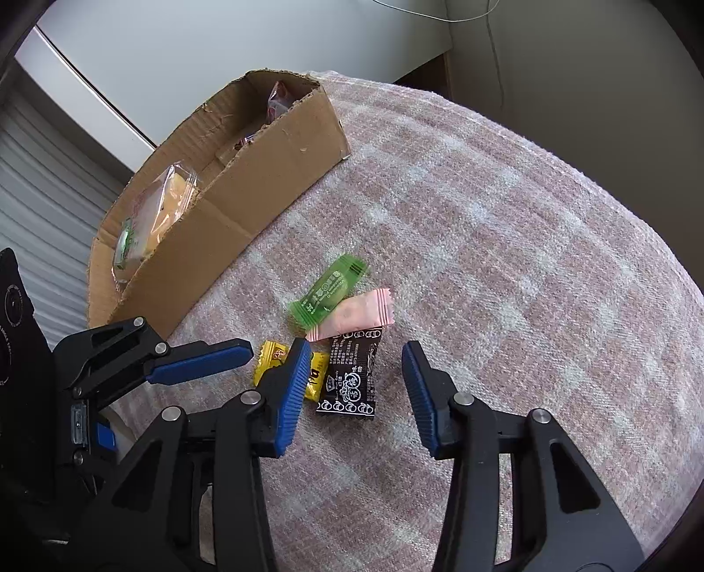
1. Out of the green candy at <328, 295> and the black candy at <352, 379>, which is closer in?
The black candy is nearer the lens.
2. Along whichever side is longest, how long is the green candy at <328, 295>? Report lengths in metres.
Around 0.053 m, longest side.
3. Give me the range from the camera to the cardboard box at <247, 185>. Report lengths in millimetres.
151 mm, roughly.
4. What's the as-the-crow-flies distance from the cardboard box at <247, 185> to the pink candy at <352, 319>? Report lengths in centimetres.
~10.2 cm
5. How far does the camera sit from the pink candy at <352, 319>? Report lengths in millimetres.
The camera is 138 mm from the pink candy at <352, 319>.
